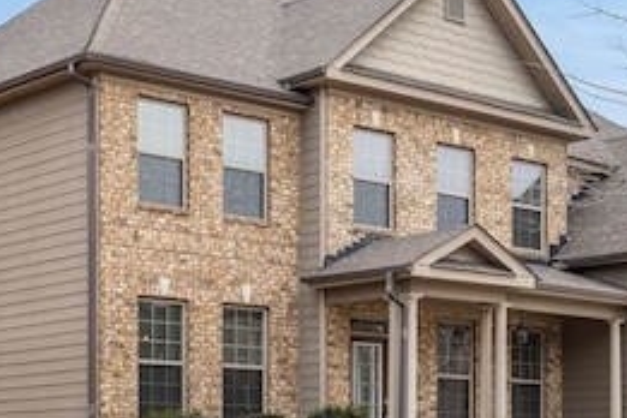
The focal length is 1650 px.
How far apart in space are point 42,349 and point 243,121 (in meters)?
4.66

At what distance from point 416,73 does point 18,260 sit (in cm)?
727

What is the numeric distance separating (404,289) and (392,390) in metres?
1.75

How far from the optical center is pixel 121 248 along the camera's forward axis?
23.6 m

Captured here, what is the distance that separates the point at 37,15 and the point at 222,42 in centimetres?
438

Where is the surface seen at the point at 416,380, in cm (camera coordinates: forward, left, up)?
(2654, -165, -274)

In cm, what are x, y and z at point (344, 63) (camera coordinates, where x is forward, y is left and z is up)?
(2561, -48, 226)

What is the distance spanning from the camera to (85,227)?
2346 centimetres

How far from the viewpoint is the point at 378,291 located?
24755mm

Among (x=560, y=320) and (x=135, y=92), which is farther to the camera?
(x=560, y=320)

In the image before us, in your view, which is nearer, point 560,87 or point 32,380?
point 32,380

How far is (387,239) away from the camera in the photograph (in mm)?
26367

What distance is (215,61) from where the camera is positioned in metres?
25.3

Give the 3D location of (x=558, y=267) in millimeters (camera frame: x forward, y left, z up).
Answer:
(29910, -4412, -1057)

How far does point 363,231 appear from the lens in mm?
26449

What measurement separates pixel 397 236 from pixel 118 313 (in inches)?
207

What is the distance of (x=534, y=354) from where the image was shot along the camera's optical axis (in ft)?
97.8

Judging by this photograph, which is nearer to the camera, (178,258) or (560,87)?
(178,258)

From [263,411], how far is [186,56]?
5.52 m

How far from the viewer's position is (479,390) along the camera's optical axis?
27.5 metres

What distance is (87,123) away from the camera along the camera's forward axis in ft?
77.4
